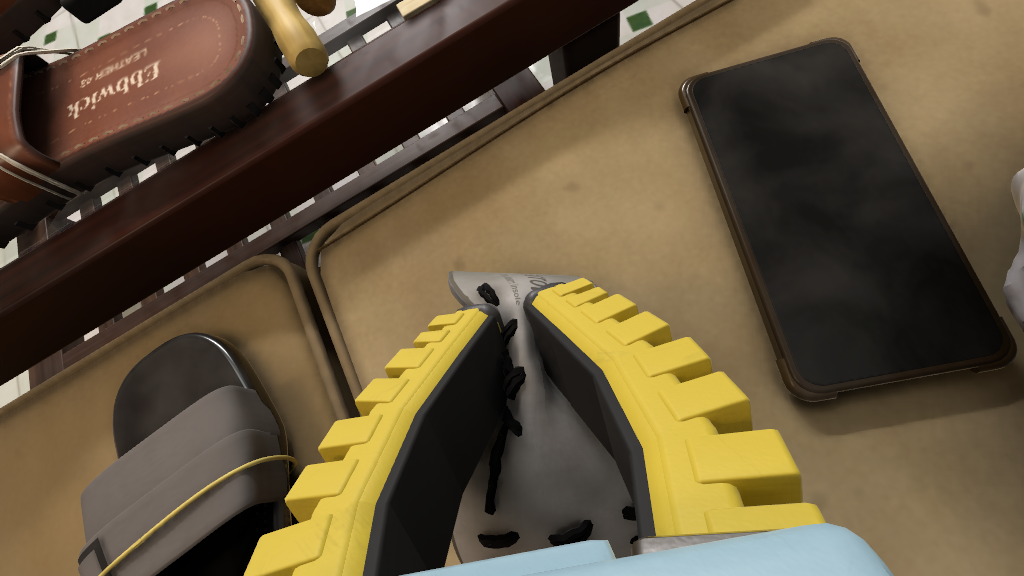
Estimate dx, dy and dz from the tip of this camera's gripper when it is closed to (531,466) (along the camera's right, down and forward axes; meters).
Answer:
(0.002, 0.033, -0.016)

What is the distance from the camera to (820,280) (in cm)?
18.4

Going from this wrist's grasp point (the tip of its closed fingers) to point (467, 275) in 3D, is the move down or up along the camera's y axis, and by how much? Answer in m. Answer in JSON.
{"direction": "up", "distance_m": 0.021}

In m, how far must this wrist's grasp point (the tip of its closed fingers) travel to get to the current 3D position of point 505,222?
0.11

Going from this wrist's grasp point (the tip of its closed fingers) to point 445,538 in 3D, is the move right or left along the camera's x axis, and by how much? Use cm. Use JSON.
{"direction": "left", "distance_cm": 1.7}

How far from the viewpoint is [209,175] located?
23.1 centimetres

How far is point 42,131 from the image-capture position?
24.3cm

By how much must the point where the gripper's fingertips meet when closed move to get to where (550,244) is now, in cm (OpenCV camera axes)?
(1.6, -3.8, 8.6)

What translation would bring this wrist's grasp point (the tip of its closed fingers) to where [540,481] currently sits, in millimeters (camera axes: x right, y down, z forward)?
(5, 37, -16)

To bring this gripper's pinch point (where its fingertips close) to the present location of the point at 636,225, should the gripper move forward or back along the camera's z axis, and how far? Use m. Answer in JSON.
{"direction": "forward", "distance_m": 0.080}

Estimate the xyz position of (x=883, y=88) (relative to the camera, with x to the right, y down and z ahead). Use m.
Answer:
(0.176, -0.094, 0.214)

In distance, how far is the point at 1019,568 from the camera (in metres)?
0.15

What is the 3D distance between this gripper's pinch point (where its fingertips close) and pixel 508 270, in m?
0.09

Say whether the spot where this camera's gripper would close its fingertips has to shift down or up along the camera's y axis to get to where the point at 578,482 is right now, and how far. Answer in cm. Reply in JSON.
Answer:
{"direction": "down", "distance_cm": 3.7}

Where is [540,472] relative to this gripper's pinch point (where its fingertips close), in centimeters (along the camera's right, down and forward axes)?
(0.5, 3.4, -1.7)

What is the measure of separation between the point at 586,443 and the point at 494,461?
26 mm

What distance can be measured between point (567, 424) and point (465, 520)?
42 millimetres

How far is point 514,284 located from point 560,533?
0.246 ft

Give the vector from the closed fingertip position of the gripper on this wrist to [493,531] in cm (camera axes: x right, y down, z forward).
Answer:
(-0.8, 5.3, -1.1)

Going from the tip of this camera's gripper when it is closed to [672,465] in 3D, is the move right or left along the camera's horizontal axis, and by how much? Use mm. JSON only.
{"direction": "right", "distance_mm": 20}
